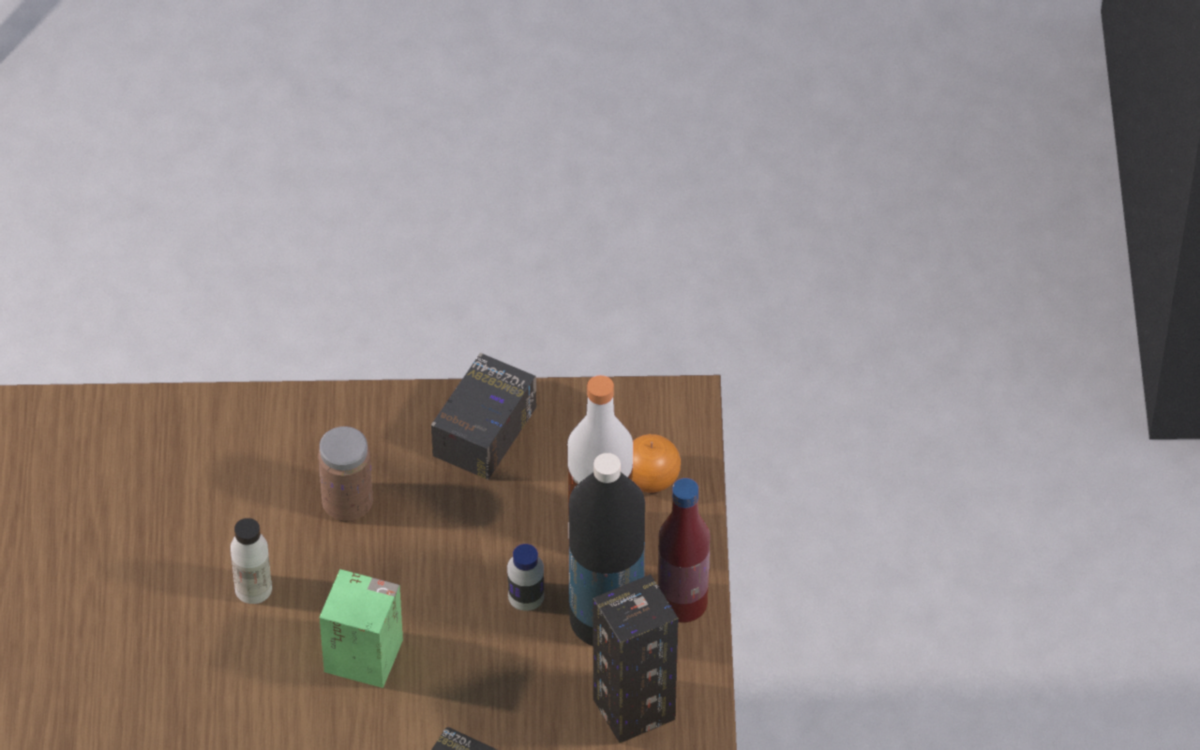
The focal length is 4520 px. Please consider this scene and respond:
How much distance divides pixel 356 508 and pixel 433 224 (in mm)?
1386

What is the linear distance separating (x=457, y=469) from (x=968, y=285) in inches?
55.71

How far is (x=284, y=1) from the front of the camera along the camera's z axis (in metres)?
7.022

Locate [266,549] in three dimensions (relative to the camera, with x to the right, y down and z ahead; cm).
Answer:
(-39.2, 20.6, 531.3)

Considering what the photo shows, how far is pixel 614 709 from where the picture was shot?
5217mm

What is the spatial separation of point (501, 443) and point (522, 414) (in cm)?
5.6

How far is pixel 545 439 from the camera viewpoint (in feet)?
18.108

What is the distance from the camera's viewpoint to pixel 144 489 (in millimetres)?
5473

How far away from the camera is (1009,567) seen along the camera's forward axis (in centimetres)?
638.0

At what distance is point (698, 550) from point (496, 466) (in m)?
0.353

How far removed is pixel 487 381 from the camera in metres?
5.490

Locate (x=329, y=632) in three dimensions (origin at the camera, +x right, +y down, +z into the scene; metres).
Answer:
(-0.314, 0.298, 5.240)

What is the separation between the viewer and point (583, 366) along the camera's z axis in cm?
659.4

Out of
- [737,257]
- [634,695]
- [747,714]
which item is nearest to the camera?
[634,695]

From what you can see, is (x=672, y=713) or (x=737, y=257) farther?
(x=737, y=257)

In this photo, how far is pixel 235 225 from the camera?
6752mm

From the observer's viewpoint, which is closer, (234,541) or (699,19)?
(234,541)

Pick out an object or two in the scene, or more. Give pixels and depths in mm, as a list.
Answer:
- box (635, 658): 5126 mm
- bottle (250, 562): 5305 mm
